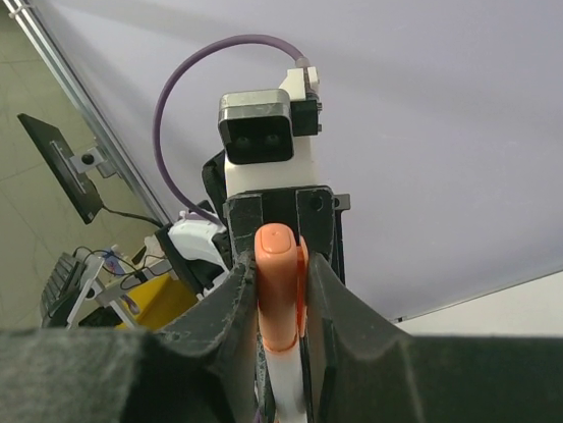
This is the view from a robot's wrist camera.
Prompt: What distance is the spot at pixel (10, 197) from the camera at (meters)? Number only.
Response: 2.253

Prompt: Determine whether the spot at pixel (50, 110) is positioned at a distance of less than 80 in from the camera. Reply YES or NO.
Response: NO

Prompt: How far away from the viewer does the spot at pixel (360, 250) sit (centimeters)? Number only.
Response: 84.1

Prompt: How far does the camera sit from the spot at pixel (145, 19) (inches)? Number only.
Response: 28.1

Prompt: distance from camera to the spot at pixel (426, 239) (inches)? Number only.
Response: 31.8

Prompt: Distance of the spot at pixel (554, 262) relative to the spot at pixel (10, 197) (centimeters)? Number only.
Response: 255.9

